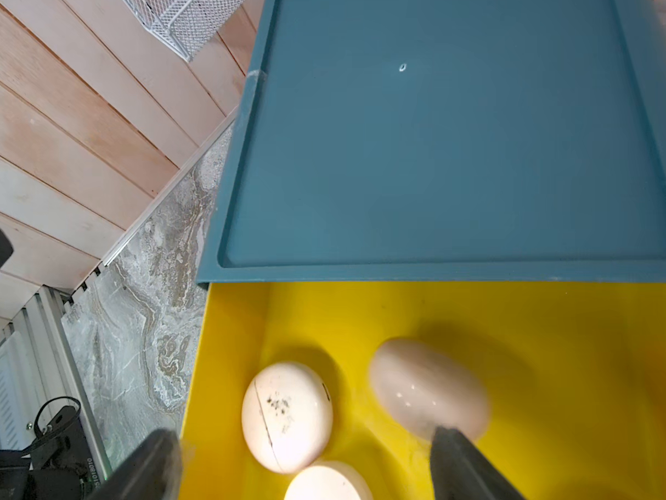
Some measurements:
Side offset from my fingertips to the yellow drawer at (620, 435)? Tell me briefly.
Answer:
Roughly 0.123 m to the right.
0.02 m forward along the gripper axis — would that still leave it short of the yellow drawer?
Answer:
Yep.
